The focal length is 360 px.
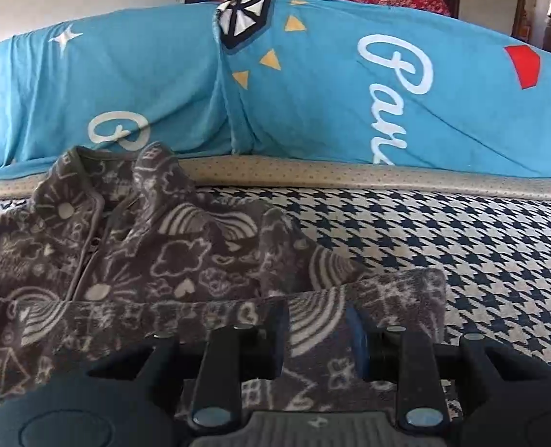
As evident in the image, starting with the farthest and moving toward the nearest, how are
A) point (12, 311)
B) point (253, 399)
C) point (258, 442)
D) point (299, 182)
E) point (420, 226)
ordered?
point (299, 182) → point (420, 226) → point (12, 311) → point (253, 399) → point (258, 442)

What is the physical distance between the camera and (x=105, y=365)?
73 mm

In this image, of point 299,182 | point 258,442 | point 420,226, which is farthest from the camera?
point 299,182

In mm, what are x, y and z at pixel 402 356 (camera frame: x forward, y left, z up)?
(76, -29, -31)

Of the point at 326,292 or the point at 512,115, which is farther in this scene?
the point at 512,115

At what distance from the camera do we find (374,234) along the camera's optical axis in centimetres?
28.5

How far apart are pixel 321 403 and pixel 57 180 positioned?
0.28 meters

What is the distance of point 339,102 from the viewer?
0.34m

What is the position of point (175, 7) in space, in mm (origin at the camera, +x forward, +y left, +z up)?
(322, 111, 225)

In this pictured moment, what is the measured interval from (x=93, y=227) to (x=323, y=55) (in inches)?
10.22

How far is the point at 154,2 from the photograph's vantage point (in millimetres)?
1165

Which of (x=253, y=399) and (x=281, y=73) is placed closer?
(x=253, y=399)

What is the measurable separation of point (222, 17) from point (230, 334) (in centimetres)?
32.2

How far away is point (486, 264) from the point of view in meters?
0.26

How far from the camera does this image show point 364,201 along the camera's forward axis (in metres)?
0.32

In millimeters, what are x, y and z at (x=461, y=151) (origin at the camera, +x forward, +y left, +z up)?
(357, -204, 81)

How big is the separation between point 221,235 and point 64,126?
24.7 cm

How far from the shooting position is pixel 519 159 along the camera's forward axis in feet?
1.17

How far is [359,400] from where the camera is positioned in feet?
0.53

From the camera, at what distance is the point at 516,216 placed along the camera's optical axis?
1.009 feet

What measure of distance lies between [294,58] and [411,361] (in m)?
0.32

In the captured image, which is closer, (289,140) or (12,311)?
(12,311)

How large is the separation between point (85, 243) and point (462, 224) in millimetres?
323
